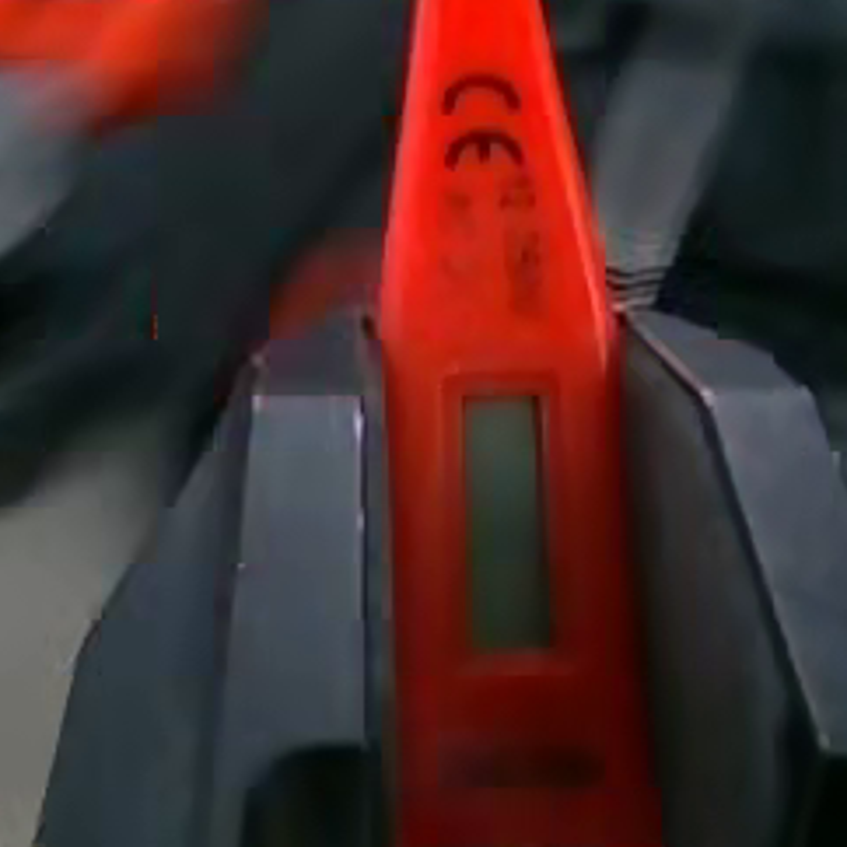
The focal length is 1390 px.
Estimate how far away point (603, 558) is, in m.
0.084
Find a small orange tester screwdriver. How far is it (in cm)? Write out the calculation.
Location: (488, 201)
Endpoints: (384, 382), (618, 376)
Span in the image = √((618 - 384)² + (382 - 376)²) = 234 px
Physical span ≈ 1.5 cm
Depth = focal length · physical span / span in the image = 1390 · 1.5 / 234 = 8.9 cm
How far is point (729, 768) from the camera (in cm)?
6.7
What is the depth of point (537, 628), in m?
0.082
